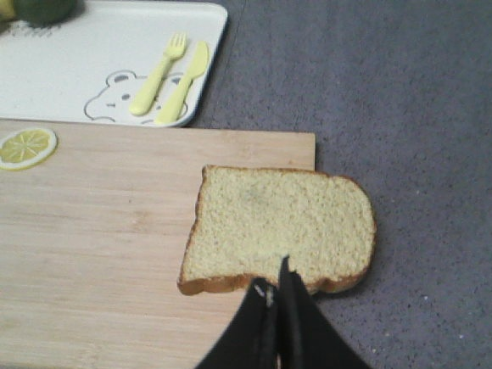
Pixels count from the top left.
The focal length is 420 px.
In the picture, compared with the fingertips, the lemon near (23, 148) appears higher.
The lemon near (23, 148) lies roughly 378 millimetres from the fingertips.
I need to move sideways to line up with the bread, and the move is 12 millimetres to the left.
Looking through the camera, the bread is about 326 millimetres away.
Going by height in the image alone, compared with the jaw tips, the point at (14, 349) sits lower.
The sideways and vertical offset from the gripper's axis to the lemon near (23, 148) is 239 millimetres to the left and 30 millimetres down.
